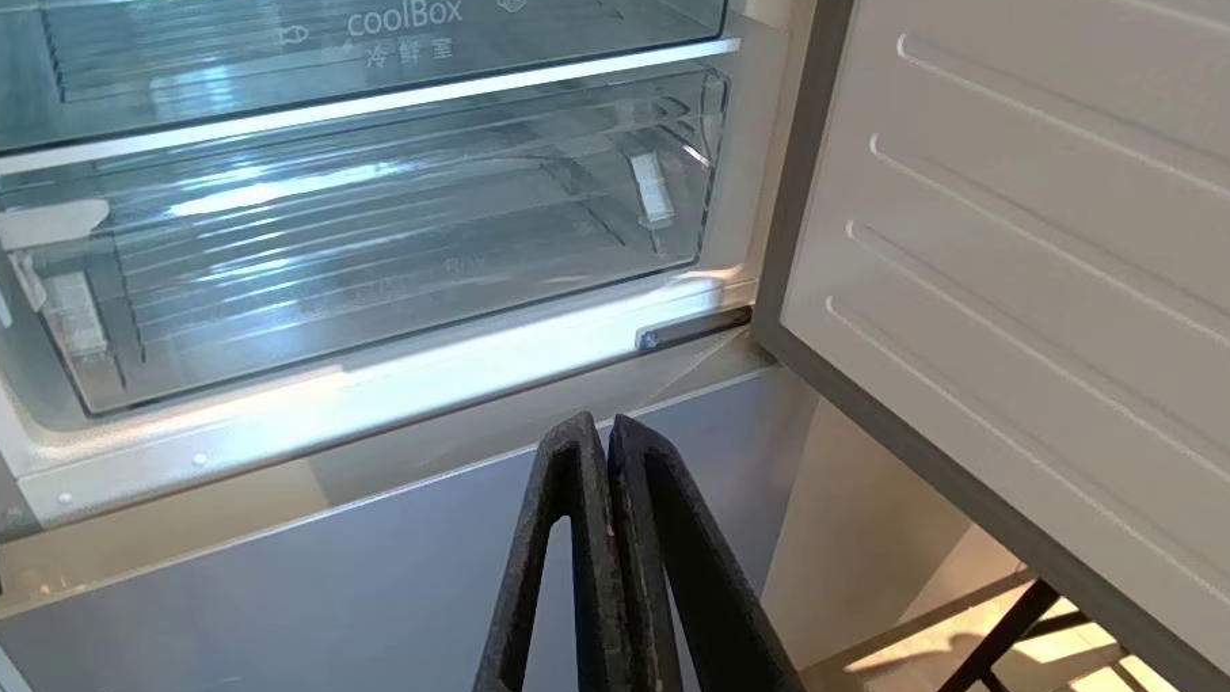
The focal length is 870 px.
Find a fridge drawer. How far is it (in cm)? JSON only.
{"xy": [223, 261], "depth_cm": 50.3}
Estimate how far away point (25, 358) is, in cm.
48.4
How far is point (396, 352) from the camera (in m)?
0.59
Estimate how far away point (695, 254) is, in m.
0.65
